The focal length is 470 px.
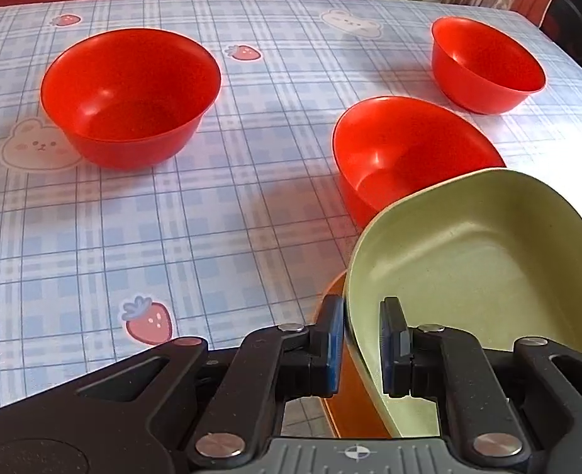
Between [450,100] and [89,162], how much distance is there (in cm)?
31.2

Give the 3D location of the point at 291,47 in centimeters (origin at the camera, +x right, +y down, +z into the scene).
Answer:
(-0.3, -17.2, 40.8)

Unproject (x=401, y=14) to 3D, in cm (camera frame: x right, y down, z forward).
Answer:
(12.4, -25.9, 49.6)

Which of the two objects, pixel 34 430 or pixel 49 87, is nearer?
pixel 34 430

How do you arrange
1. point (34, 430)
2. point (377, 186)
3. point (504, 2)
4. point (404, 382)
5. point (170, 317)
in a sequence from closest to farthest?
point (34, 430) < point (404, 382) < point (170, 317) < point (377, 186) < point (504, 2)

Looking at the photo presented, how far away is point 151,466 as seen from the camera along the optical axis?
58mm

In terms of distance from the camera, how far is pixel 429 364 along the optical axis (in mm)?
97

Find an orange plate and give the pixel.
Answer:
(342, 393)

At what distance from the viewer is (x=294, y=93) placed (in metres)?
0.37

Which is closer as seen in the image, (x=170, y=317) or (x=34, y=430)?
(x=34, y=430)

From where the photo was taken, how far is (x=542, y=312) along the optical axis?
0.657 ft

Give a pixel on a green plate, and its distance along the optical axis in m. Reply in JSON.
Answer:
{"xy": [493, 273], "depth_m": 0.208}

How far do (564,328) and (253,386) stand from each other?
18.1 cm

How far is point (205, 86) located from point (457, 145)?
7.00 inches

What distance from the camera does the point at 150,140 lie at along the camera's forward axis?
0.25 metres

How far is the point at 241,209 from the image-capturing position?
29.5cm

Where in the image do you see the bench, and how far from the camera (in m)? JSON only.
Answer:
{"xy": [53, 222], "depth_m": 0.263}

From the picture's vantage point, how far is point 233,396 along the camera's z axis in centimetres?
7.7

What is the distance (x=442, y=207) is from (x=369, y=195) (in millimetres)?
115

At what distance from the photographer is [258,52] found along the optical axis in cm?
39.7
